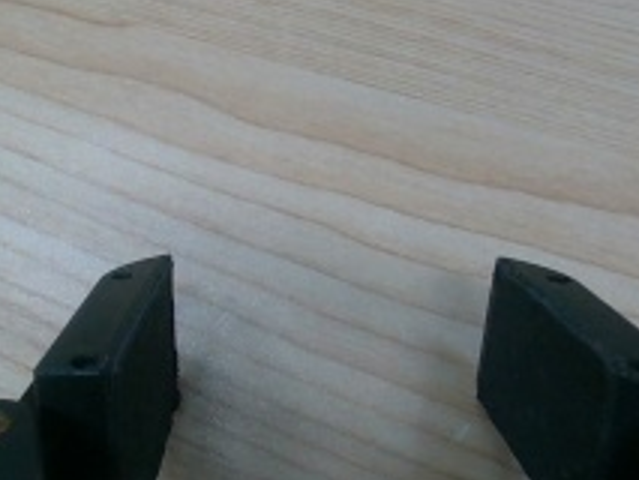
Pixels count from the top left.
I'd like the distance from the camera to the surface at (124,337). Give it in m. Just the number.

0.072

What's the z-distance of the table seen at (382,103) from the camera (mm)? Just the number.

147

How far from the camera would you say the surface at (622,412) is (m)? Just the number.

0.067

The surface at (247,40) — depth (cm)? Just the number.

15.6

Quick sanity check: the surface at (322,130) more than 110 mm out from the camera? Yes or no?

yes

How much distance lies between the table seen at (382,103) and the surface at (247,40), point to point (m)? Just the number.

0.036

